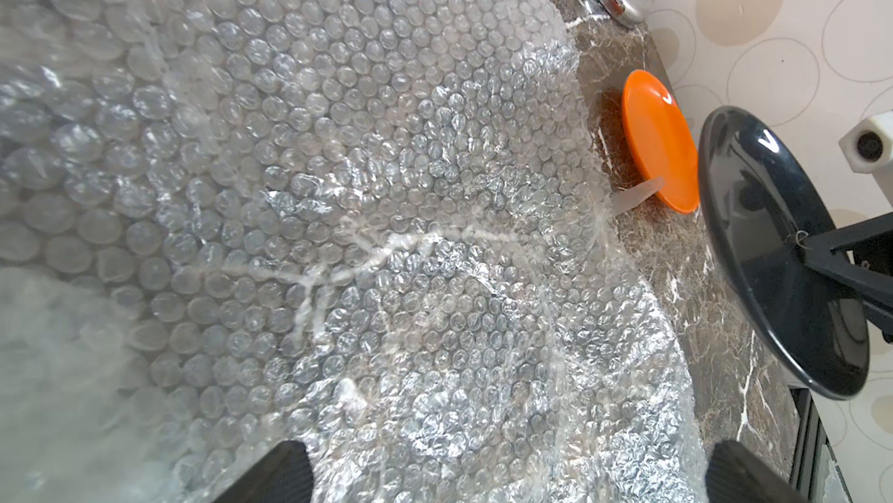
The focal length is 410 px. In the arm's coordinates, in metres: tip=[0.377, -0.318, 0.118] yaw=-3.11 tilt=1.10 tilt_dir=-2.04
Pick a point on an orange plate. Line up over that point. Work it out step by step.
Orange plate: at (662, 142)
Going straight down, the gripper lands at: (331, 451)
Error right in the image ≈ 0.304 m
Error up in the image ≈ 0.273 m
Image right, in the arm's axes = (cos(yaw), sin(yaw)) = (cos(-3.11), sin(-3.11)) = (-1.000, -0.032)
Image up, in the arm's axes = (-sin(yaw), cos(yaw)) = (0.032, -1.000)
Move = error right × image right + error up × image up = 0.304 × (-1.000, -0.032) + 0.273 × (0.032, -1.000) = (-0.295, -0.283) m
Target = tip + move = (0.377, -0.318) + (-0.295, -0.283) = (0.082, -0.601) m
Distance to move = √((-0.295)² + (-0.283)²) = 0.409 m
Already lined up (within 0.02 m)? 0.409 ≥ 0.02, so no
